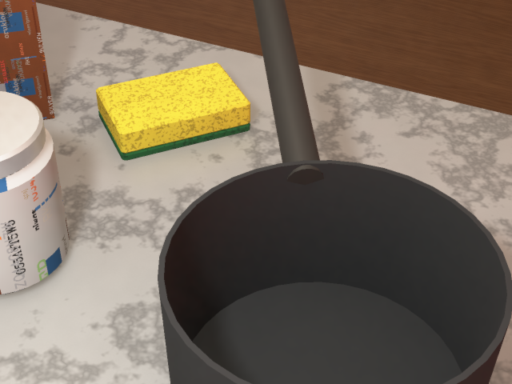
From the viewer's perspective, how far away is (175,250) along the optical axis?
432 millimetres

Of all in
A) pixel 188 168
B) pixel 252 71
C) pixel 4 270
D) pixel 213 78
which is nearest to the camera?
pixel 4 270

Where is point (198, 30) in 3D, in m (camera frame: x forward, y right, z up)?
(2.421, -0.164, 0.462)

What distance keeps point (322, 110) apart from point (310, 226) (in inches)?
8.10

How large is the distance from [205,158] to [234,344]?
7.31 inches

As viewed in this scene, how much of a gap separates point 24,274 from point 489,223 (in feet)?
1.01

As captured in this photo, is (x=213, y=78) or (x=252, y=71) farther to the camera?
(x=252, y=71)

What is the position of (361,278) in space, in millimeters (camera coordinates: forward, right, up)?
(519, 65, -53)

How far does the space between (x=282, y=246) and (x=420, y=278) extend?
8.3 centimetres

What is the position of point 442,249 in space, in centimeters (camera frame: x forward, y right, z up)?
(46.7, 10.3, -3.2)

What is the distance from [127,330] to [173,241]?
100 millimetres

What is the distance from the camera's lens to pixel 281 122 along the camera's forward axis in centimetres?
50.0

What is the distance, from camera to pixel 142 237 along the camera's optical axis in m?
0.56

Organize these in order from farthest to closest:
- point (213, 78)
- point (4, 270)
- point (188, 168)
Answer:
1. point (213, 78)
2. point (188, 168)
3. point (4, 270)

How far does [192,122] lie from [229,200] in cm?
18.1

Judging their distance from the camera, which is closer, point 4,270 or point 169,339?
point 169,339

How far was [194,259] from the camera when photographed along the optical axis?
1.508ft

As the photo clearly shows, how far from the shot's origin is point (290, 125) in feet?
1.62

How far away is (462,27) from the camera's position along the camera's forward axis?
96.70 inches

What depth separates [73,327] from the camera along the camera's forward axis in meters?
0.50

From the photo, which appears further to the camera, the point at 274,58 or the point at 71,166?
the point at 71,166

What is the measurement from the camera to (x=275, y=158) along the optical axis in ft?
2.08

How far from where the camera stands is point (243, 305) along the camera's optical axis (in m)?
0.51
